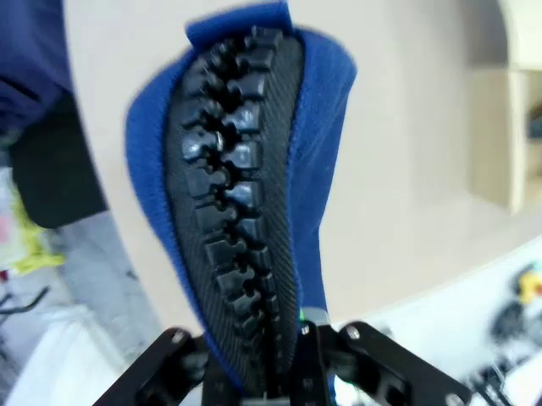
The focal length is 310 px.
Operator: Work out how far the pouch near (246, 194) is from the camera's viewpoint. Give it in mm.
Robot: About 70 millimeters.
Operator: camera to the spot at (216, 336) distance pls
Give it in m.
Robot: 0.074 meters or so.
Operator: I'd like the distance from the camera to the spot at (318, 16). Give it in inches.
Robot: Depth: 10.9 inches.
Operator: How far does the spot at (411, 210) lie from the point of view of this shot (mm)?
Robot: Roughly 374 millimeters.
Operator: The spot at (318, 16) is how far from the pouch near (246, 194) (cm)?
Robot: Best guess: 29.3 centimeters.
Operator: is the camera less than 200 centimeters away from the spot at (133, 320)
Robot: Yes.
